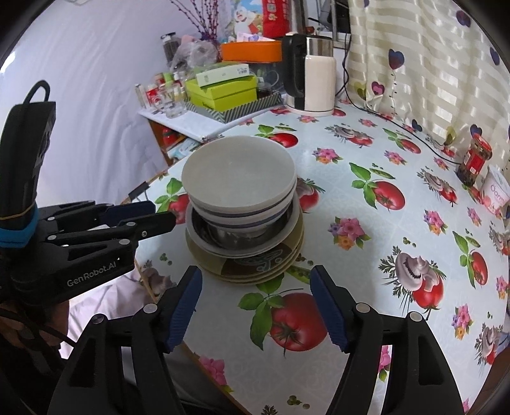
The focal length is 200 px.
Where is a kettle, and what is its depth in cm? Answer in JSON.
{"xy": [309, 71], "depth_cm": 37.2}
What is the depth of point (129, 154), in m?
0.919
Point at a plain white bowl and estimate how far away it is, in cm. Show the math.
Position in the image: (236, 173)
Edges: (181, 174), (296, 174)
Size in pixels = 296 - 181 = 115 px
True size: about 10.6 cm
Distance from the camera = focal length * true size / size in pixels = 200 * 10.6 / 115 = 18.4 cm
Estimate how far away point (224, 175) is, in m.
0.177
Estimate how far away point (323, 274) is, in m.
0.102
